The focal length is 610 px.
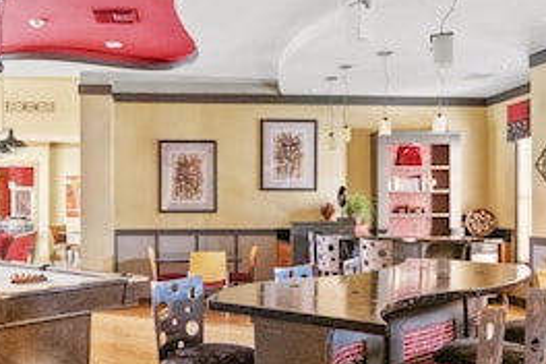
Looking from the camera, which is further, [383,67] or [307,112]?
[307,112]

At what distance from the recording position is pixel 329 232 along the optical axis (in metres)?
8.07

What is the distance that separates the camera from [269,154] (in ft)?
29.1

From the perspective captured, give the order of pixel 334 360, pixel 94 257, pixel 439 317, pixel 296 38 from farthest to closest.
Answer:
pixel 94 257, pixel 296 38, pixel 439 317, pixel 334 360

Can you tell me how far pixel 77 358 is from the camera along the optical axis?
4905 mm

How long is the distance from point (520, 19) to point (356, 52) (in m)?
1.67

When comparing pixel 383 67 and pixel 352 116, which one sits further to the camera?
pixel 352 116

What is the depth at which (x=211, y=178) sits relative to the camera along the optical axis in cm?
869

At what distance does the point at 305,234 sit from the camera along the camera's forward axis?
804cm

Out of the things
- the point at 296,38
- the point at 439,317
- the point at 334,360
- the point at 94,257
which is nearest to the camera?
the point at 334,360

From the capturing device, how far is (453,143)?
928 cm

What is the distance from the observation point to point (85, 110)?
26.6 feet

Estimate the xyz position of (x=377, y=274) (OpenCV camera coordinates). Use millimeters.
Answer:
(551, 504, 3351)

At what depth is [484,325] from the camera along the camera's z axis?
6.92 feet

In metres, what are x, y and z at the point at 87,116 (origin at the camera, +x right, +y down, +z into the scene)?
(-2.50, -0.86, 8.10)

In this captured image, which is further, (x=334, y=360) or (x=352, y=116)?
(x=352, y=116)

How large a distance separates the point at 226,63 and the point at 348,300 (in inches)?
217

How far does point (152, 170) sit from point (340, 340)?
6573 mm

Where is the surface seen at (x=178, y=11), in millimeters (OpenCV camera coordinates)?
(-849, -1494, 5454)

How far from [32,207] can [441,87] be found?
10.7 metres

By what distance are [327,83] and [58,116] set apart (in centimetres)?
720

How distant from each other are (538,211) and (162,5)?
442 centimetres

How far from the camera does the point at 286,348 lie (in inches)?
88.8
